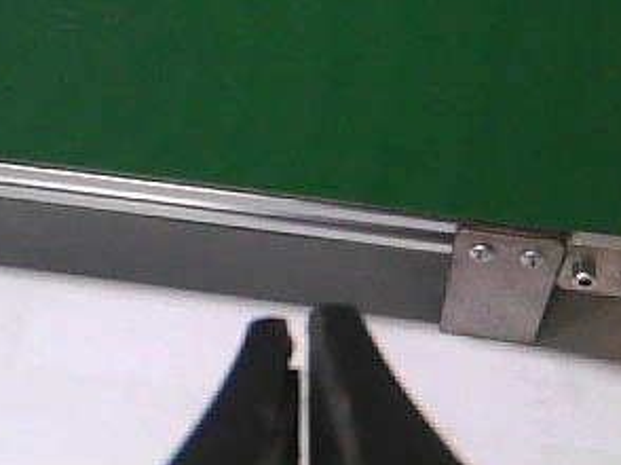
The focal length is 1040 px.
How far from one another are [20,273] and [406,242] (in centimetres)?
15.2

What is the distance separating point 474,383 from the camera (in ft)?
1.211

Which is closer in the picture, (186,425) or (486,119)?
(486,119)

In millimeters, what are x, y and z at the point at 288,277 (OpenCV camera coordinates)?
(-8, 16, 368)

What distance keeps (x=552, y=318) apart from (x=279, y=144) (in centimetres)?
12.1

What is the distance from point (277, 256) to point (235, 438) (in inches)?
10.52

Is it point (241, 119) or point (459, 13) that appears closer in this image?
point (241, 119)

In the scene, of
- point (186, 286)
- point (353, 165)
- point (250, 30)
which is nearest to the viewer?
point (353, 165)

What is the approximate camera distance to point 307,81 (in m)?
0.349

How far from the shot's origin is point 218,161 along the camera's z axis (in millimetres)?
332

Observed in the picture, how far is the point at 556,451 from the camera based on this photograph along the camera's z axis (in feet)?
1.170

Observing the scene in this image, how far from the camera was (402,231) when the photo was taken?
32.7 cm

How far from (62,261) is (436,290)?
0.447 ft

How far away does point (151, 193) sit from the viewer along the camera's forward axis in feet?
1.090

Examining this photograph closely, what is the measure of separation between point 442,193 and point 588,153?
0.164 feet

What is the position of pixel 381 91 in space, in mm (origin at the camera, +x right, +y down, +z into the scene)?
(24, -47, 346)

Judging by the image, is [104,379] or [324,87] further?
[104,379]

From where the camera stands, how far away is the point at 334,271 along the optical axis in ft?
1.172

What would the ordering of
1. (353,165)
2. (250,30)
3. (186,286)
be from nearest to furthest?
(353,165)
(250,30)
(186,286)

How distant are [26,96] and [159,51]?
0.155ft

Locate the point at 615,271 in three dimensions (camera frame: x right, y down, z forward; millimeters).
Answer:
(92, 11, 320)

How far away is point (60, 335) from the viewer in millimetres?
380

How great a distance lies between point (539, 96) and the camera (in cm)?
34.5
